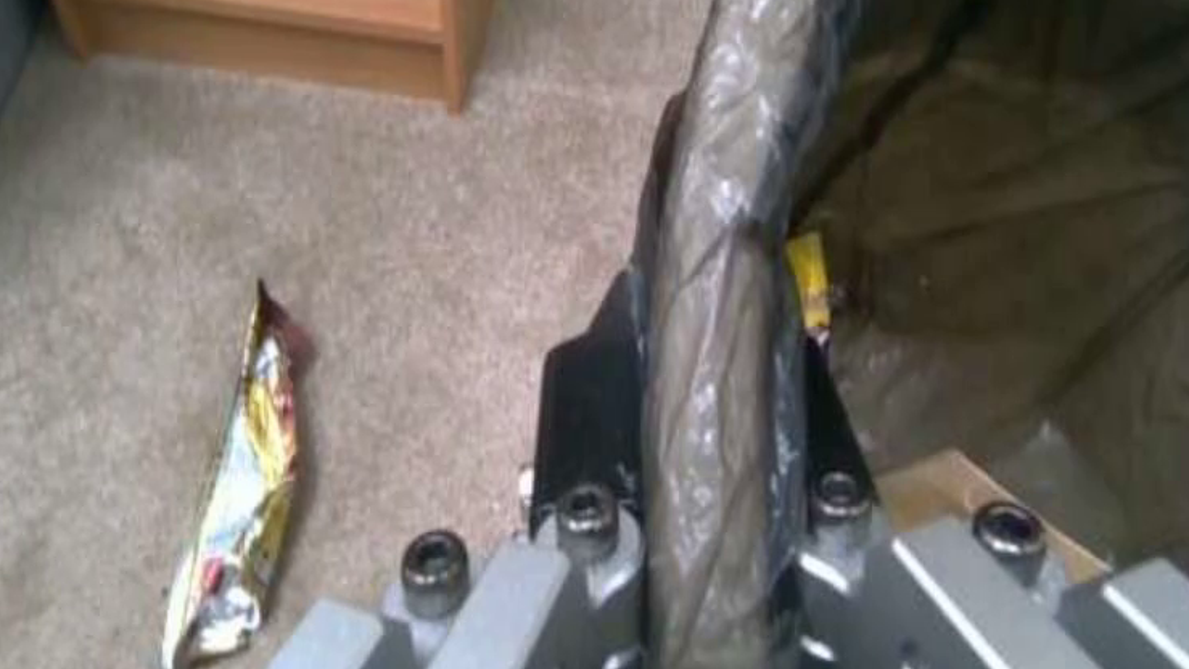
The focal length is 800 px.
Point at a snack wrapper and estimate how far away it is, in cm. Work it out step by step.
Pixel: (235, 465)
Edge pixels: (212, 476), (295, 500)
Apparent span = sqrt((295 - 212)**2 + (500 - 476)**2) = 86 px
True span ~ 6.0 cm
Depth = focal length * true span / apparent span = 800 * 6.0 / 86 = 55.8 cm
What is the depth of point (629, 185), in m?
0.75
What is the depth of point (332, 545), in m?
0.53
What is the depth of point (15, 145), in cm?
70.3
